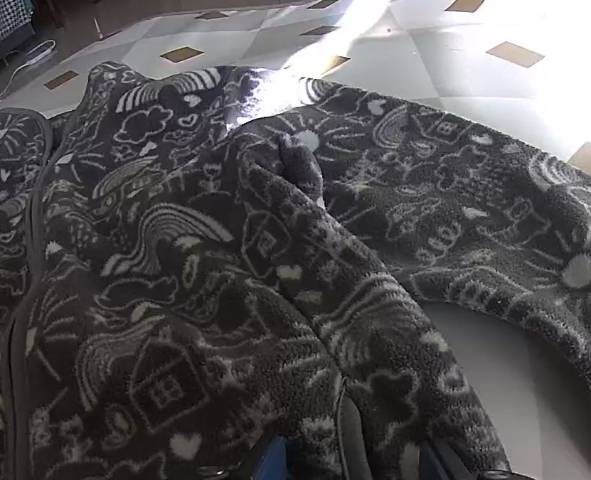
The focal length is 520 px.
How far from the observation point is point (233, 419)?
18.2 cm

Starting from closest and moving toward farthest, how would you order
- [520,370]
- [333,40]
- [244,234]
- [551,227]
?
[520,370] < [551,227] < [244,234] < [333,40]

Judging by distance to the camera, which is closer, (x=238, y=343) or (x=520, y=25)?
(x=238, y=343)

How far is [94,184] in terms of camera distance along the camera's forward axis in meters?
0.34

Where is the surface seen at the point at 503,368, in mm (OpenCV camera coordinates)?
(83, 50, 196)

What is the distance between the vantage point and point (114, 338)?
0.724 ft

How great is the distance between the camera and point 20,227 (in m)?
0.31

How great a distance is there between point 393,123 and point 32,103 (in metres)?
0.51

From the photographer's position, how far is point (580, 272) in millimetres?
210

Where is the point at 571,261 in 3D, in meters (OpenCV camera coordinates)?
(0.123, 0.007, 0.216)

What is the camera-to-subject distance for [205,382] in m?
0.20

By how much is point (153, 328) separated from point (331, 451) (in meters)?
0.10

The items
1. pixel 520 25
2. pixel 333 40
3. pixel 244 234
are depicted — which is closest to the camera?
pixel 244 234

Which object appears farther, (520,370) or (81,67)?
(81,67)

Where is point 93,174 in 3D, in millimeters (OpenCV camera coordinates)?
(-139, -48, 347)

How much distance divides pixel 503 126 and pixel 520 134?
1.4cm

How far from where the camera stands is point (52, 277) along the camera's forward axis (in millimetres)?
267

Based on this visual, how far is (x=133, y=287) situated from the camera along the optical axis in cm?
25.8

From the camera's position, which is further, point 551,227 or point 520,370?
point 551,227

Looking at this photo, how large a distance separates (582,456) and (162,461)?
15.7 cm

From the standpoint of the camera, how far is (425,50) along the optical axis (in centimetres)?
46.1

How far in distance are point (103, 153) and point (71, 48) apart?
186.4cm

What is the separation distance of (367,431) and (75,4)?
2.85 m
